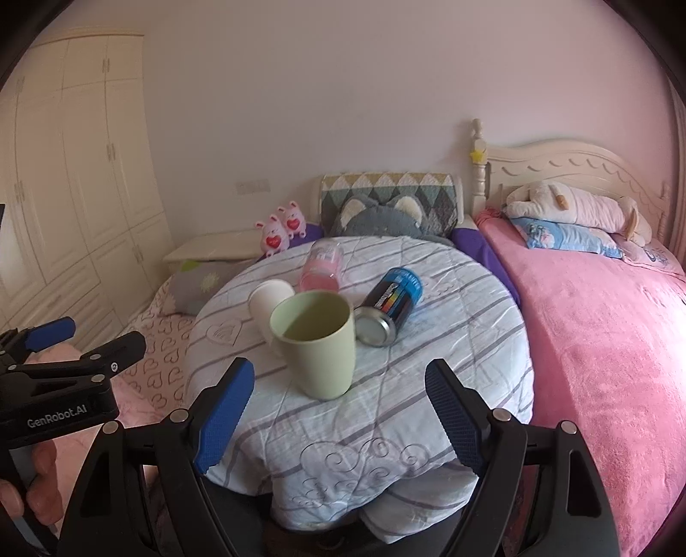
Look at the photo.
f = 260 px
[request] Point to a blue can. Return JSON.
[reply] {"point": [390, 306]}
